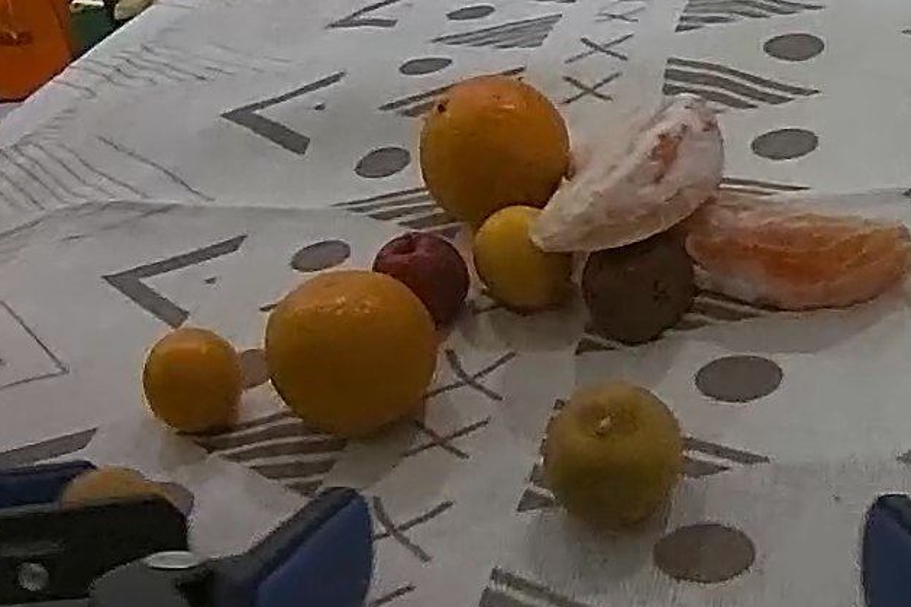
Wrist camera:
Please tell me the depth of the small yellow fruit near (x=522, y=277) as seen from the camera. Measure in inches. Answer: 10.1
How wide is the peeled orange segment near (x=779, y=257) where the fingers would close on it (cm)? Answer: 2.3
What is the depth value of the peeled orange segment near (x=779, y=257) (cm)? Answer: 24.1
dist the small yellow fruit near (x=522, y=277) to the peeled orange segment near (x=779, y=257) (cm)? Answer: 6.1
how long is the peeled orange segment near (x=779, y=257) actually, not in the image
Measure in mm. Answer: 52
